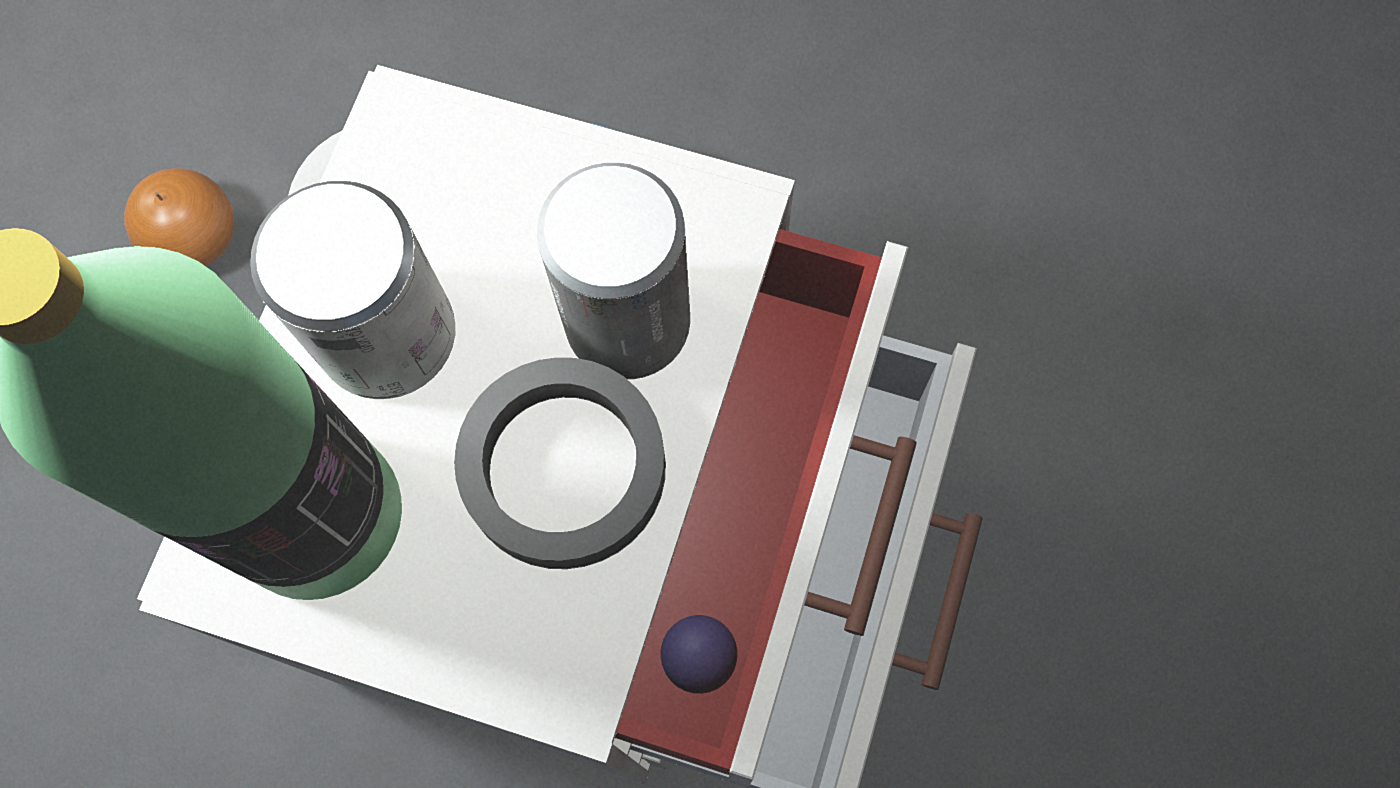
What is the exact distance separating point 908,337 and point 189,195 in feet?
1.887

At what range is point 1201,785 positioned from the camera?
3.211 feet

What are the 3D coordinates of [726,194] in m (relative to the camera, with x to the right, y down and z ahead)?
(0.014, -0.108, 0.737)

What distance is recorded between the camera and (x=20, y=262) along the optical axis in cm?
39.1

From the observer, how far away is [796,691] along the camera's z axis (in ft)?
2.881

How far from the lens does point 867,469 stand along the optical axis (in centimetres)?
92.2

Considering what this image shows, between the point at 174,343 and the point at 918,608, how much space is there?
27.36 inches

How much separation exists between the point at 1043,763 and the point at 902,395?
0.293 meters

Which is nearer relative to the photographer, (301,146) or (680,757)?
(680,757)

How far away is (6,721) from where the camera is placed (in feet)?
3.296

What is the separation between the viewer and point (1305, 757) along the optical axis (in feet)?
3.227

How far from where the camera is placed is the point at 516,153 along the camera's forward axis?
74.6cm

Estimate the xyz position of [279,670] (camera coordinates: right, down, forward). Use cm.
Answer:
(-31.4, 20.7, 101.3)

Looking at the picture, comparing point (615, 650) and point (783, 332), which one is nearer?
point (615, 650)

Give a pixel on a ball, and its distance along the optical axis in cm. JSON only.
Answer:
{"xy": [699, 654], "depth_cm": 73.0}

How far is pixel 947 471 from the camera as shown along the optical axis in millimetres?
1052

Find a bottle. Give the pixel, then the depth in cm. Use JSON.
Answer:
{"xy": [187, 416], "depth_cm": 44.5}

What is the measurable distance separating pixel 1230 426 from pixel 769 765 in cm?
46.9
